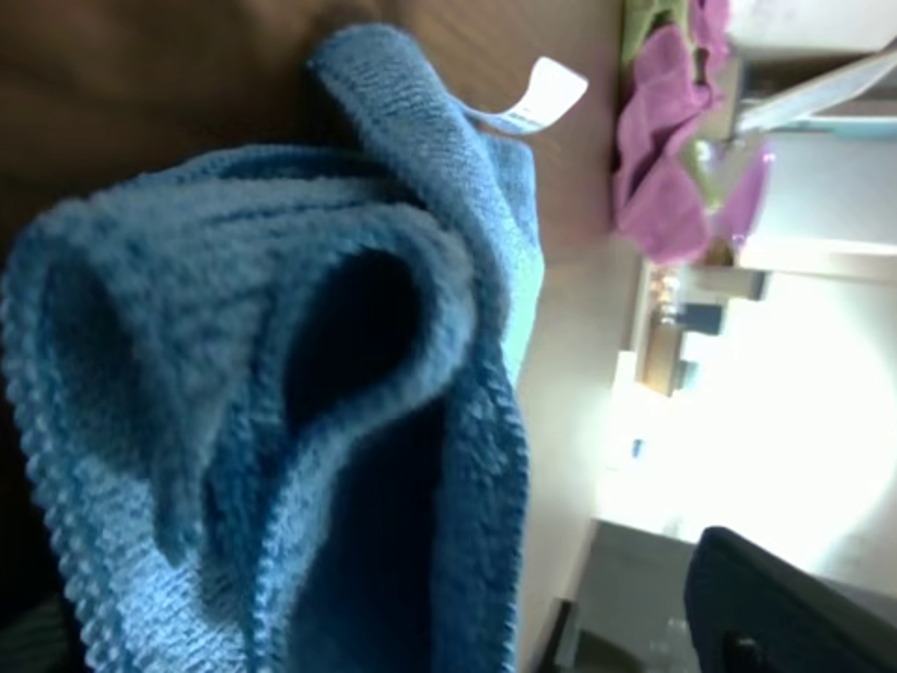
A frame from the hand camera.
gap between jaw tips and the cloth seen at (268, 307)? Roughly is fine.
=> Approximately 5 cm
